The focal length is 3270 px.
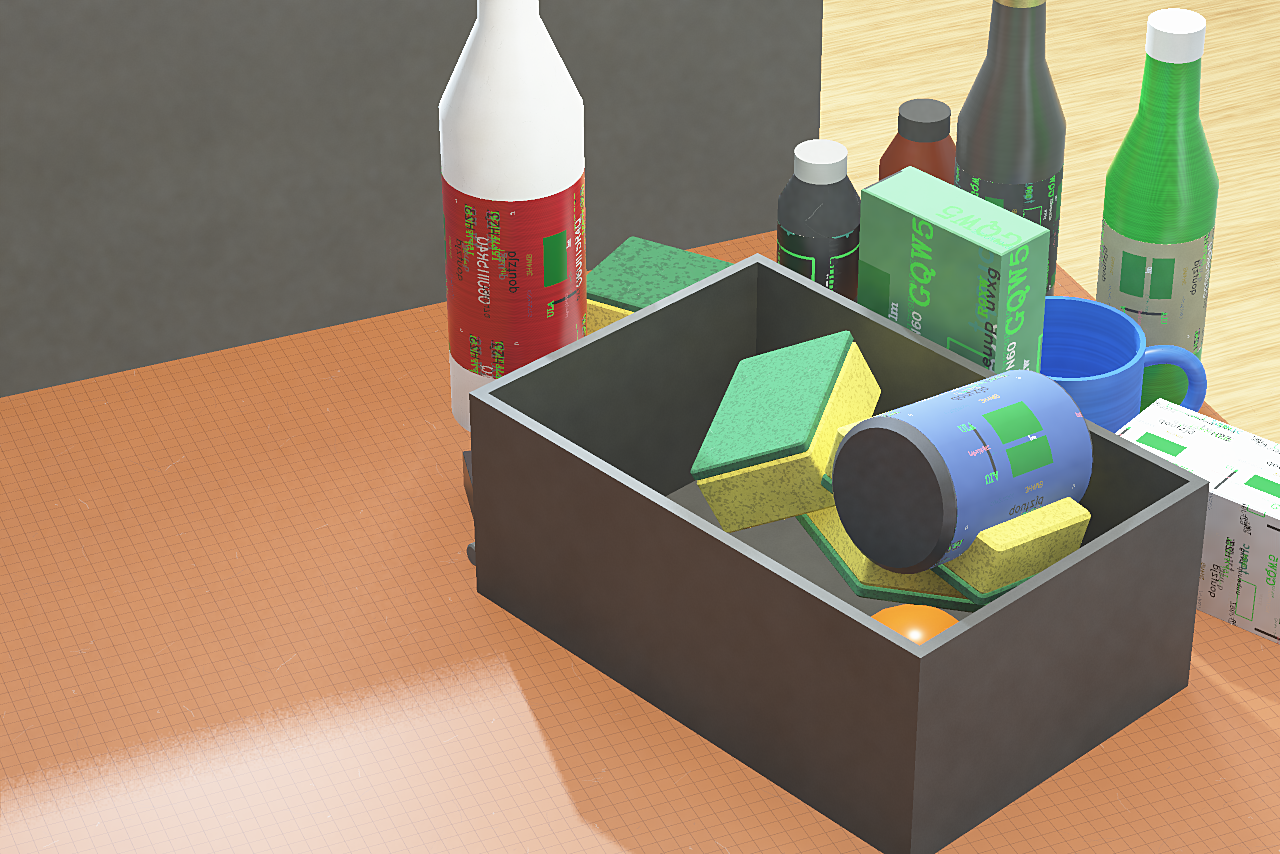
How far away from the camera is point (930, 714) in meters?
1.442

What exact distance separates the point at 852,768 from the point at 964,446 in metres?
0.155

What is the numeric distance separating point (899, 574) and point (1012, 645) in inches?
3.23

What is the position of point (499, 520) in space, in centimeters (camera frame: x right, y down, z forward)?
(-7.0, 4.7, 162.6)

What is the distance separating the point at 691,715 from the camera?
1.566 metres

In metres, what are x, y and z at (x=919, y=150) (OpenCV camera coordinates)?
(0.160, -0.158, 1.866)

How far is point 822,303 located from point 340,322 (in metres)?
0.581

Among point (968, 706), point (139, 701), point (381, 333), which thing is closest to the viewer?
point (968, 706)

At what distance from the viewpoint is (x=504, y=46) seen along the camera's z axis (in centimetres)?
167.7

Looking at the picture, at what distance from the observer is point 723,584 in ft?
4.939

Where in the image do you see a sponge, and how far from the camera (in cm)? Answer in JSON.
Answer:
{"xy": [782, 431], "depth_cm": 156.6}

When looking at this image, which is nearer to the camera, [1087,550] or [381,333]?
[1087,550]

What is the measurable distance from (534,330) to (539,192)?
83 mm

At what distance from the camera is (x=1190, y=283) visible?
1751mm

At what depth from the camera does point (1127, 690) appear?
5.109 feet

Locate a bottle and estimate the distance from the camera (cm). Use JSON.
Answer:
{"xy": [821, 218], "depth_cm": 184.2}

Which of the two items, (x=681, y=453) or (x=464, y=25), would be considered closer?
(x=681, y=453)

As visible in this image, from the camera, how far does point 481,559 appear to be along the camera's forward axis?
1.652 m

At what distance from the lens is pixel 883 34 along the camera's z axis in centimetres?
368.4
